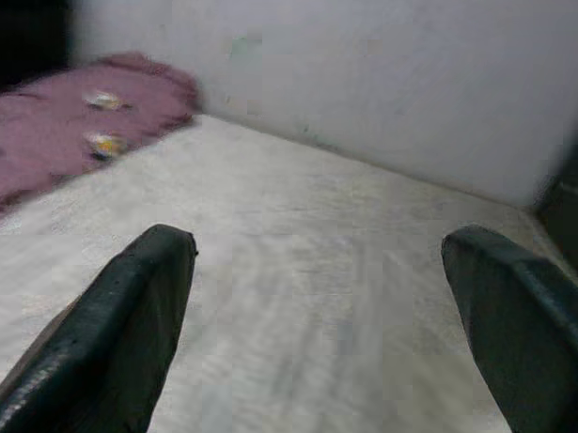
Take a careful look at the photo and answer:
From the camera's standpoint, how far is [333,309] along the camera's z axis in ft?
2.27

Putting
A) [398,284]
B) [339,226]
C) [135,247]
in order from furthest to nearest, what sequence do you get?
[339,226] → [398,284] → [135,247]

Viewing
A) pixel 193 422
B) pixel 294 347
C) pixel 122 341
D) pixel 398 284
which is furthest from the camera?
pixel 398 284

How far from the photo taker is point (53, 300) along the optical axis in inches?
22.83

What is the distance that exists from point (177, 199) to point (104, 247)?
0.23 m

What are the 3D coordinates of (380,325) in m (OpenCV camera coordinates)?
(0.162, 0.193, 0.682)

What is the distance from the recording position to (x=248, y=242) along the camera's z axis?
807 millimetres

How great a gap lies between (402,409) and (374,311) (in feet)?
0.62

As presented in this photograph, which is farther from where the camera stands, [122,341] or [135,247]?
[135,247]

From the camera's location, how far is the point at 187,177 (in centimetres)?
99.1

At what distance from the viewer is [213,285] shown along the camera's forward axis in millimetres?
679

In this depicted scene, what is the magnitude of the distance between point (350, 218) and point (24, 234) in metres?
0.70

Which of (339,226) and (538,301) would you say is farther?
(339,226)

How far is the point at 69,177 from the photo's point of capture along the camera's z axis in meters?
0.87

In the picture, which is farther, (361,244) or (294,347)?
(361,244)

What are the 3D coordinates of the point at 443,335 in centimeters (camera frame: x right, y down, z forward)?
(28.0, 21.7, 69.6)

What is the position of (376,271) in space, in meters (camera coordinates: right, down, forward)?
(0.186, 0.118, 0.817)

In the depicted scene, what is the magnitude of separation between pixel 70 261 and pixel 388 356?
555 mm

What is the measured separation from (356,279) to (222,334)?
12.21 inches

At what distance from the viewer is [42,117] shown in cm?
105.7

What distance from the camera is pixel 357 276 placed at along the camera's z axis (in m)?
0.79

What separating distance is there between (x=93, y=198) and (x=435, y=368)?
746mm

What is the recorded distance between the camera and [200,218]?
849 mm
